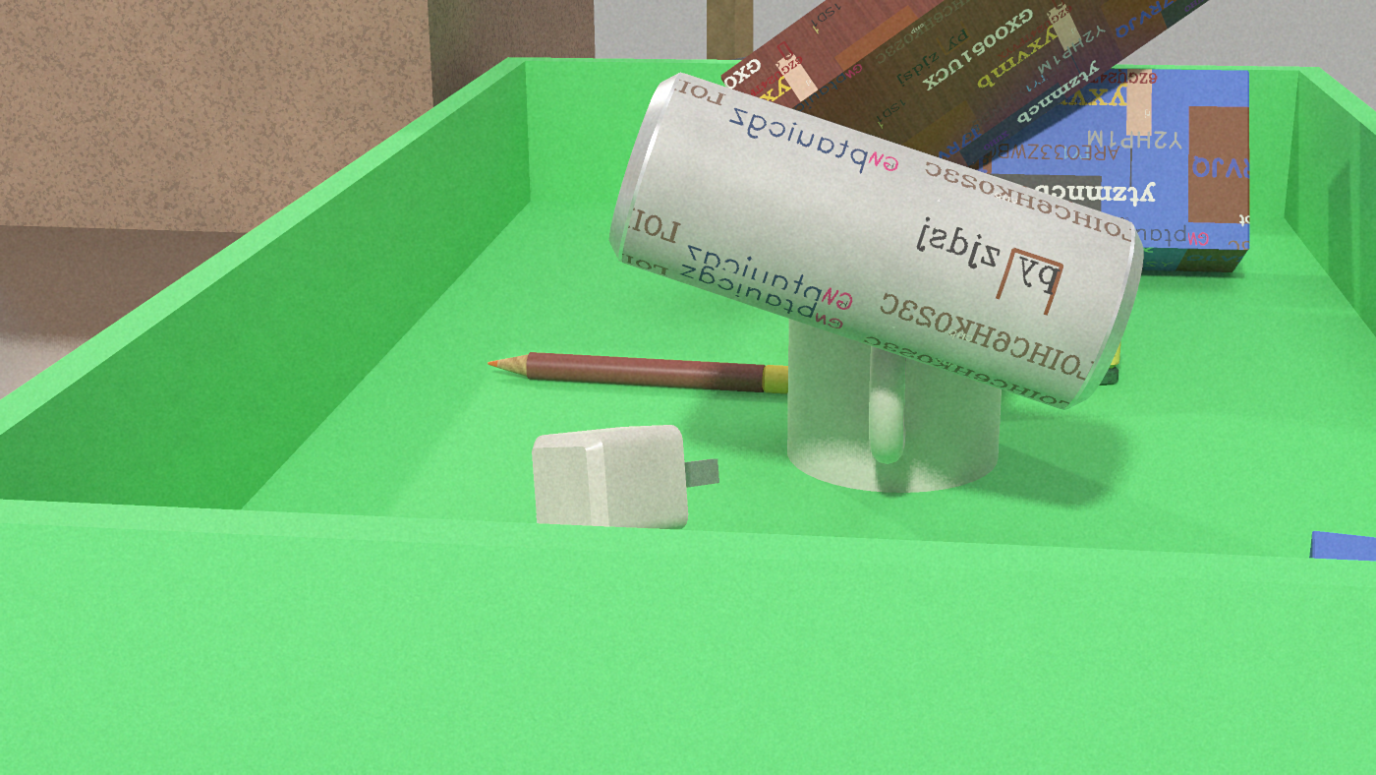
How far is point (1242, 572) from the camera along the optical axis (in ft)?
1.068

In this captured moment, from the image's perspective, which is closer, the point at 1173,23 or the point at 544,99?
the point at 1173,23

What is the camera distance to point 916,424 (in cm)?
54.5

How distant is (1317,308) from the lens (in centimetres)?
73.5

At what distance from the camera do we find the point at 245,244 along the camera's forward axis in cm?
55.8

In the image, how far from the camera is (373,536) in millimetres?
344

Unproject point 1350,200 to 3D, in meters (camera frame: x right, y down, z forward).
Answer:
(0.275, -0.078, 0.746)

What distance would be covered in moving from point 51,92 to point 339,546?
1.999 feet

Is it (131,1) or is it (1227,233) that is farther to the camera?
(131,1)

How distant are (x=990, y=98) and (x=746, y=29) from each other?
338.9 centimetres

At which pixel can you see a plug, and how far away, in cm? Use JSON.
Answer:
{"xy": [616, 477], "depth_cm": 42.9}

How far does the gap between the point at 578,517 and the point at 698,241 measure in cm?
8.1

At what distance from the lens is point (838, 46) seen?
701mm

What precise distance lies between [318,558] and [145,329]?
0.154 meters

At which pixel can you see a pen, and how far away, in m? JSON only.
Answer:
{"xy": [649, 372], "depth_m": 0.643}

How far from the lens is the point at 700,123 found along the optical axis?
46.0 cm

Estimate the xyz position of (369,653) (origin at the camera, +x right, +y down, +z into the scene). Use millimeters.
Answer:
(-62, 52, 351)

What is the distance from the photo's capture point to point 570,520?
0.432m
